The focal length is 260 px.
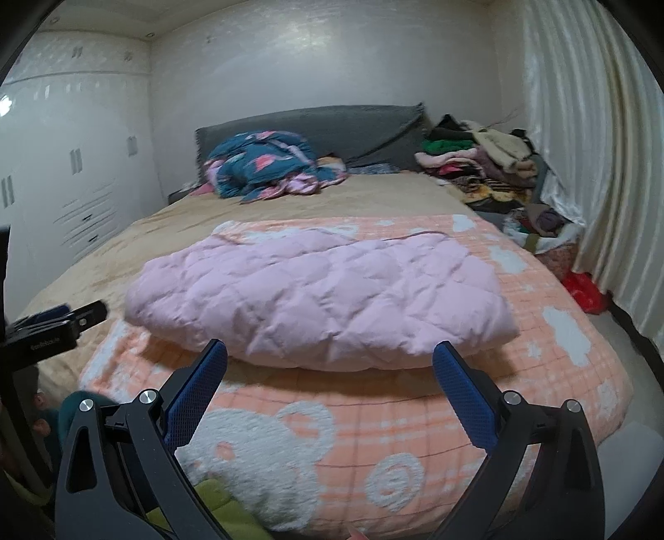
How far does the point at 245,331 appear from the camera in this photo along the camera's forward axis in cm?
29.3

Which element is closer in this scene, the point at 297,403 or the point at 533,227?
the point at 297,403

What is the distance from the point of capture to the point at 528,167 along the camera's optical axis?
4.234 ft

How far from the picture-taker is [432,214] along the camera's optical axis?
93.0cm

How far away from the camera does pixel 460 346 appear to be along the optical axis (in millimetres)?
251

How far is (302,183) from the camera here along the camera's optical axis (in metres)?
1.340

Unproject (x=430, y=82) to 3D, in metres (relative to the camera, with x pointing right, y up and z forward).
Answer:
(0.943, 1.800, 1.777)

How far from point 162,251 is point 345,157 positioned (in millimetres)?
1678

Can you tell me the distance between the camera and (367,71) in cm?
181.1

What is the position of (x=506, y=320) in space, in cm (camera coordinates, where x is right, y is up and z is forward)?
(21.1, -5.7, 25.1)

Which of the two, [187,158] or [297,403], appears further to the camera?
[187,158]

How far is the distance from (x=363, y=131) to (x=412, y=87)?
0.720 metres

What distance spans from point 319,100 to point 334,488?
257.7cm

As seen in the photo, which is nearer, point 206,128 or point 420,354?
point 420,354

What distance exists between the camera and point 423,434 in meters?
0.218

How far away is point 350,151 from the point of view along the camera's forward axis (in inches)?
78.86

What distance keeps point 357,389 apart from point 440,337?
4.57 inches

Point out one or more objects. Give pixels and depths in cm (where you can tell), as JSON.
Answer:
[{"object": "blue patterned quilt", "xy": [262, 166], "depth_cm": 132.9}, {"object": "orange bear-print blanket", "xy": [374, 424], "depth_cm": 23.8}, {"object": "white wardrobe", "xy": [79, 200]}, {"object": "grey headboard", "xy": [365, 129], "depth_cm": 193.2}, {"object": "pale curtain", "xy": [589, 166]}]
